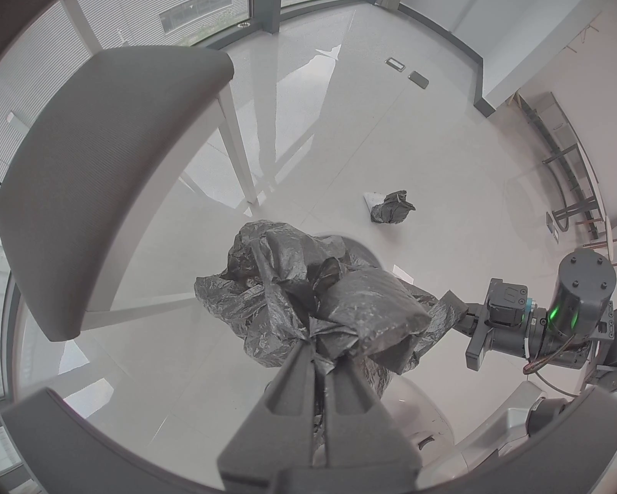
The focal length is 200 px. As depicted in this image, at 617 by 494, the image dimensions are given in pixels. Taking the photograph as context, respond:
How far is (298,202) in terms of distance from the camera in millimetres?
609

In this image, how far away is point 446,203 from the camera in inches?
27.60

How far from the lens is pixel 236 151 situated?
33.7 cm

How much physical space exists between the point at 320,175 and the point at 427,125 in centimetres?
65.6

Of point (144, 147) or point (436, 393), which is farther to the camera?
point (436, 393)

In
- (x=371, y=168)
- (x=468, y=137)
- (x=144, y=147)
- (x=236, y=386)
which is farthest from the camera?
(x=468, y=137)

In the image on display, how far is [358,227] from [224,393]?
659mm

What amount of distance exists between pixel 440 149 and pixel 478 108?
75.6 cm

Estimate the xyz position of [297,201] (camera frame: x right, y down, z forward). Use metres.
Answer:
(-0.035, -0.141, 0.610)

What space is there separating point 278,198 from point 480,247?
2.834ft

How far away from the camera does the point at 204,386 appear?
484 mm

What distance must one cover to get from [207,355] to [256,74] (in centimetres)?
108.1

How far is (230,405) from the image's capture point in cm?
48.6

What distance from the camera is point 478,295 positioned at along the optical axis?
661 mm

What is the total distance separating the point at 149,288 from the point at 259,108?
73.2cm

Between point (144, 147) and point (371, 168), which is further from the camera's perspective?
point (371, 168)

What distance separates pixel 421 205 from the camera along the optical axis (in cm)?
67.8

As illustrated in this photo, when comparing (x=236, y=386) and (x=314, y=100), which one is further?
(x=314, y=100)

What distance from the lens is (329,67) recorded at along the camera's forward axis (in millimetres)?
740

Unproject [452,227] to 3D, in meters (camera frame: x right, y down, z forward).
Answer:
(0.581, -0.070, 0.687)

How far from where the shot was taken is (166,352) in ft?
1.58

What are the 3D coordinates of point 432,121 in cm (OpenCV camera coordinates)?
(62.2, -62.0, 77.8)

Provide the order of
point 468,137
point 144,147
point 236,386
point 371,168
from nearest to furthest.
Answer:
point 144,147
point 236,386
point 371,168
point 468,137
